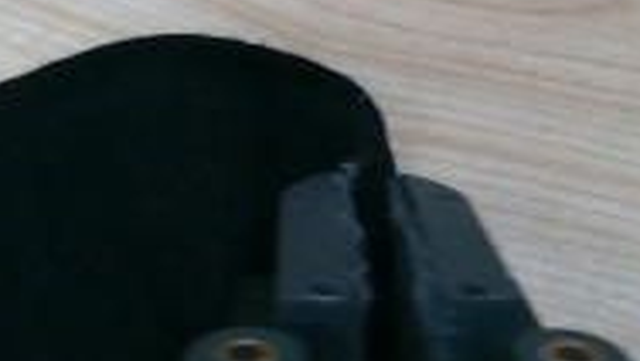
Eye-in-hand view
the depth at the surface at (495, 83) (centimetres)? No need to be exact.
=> Its depth is about 13cm.
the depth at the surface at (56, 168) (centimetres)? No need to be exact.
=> Its depth is about 10cm.
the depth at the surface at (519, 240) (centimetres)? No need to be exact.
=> Its depth is about 12cm.
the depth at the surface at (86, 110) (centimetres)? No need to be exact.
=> Its depth is about 11cm.
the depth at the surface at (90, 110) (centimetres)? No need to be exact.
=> Its depth is about 11cm.
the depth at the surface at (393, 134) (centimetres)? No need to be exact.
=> Its depth is about 12cm.
